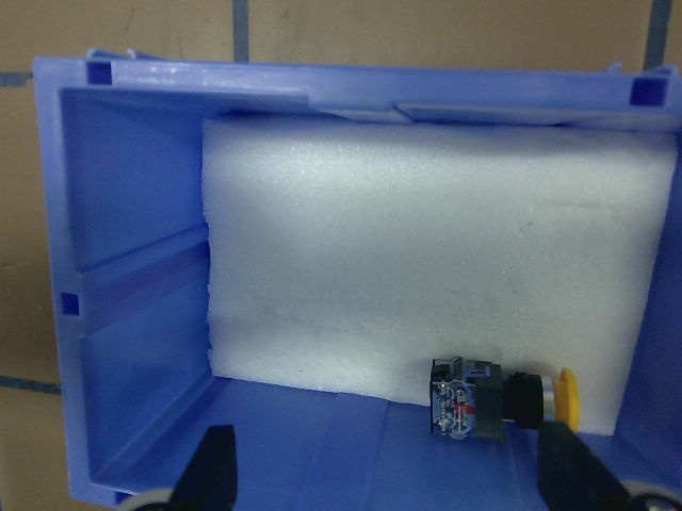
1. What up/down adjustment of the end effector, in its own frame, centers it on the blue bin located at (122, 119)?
Go 0.113 m up.
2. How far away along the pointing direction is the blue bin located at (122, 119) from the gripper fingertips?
About 0.074 m along the axis.
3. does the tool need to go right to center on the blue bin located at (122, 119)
No.
